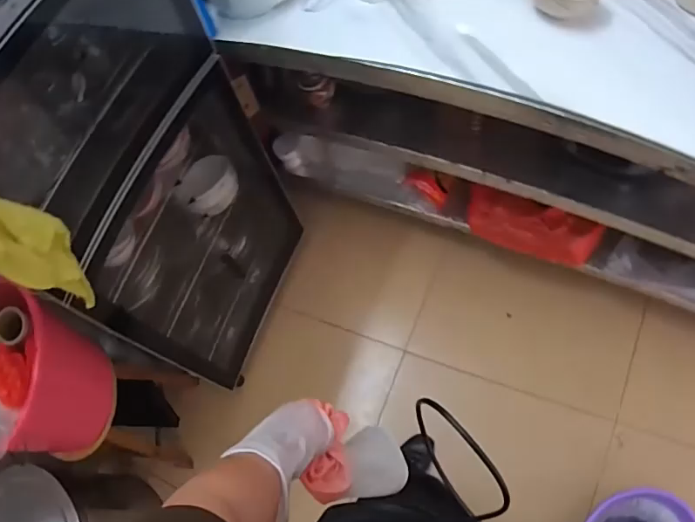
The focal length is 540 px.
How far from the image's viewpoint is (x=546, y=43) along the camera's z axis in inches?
31.70

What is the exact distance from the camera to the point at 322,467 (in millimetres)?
619

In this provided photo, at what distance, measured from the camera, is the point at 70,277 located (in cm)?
70.0

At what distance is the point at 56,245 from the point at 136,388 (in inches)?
28.76

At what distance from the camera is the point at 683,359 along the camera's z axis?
1.231 m

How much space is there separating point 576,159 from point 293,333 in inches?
35.63

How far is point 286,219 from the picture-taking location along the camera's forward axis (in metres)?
1.514

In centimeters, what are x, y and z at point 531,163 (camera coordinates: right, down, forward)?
(38.0, -21.4, 107.9)

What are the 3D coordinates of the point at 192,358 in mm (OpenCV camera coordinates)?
(-400, 230, 1304)

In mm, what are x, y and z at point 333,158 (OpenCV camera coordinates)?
(-45, -278, 1449)

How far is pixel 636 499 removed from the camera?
3.542ft

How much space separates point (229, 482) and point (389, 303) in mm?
1134

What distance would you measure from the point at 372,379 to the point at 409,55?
0.891 meters

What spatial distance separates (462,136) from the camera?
112.1 cm

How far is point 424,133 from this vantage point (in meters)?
1.158

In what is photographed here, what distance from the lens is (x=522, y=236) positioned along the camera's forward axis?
125.3 centimetres
